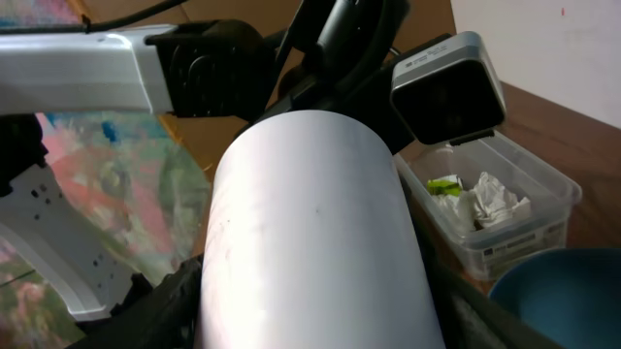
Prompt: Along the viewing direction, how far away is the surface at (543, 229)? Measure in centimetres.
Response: 32.9 centimetres

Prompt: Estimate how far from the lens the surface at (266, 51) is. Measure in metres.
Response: 0.224 metres

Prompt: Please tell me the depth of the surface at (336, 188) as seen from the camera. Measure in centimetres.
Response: 8.8 centimetres

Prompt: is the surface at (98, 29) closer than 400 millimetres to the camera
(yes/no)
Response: yes

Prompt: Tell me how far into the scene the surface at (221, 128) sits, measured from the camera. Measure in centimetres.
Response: 90.5 centimetres

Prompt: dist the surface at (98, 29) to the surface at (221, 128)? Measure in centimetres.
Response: 68.2 centimetres

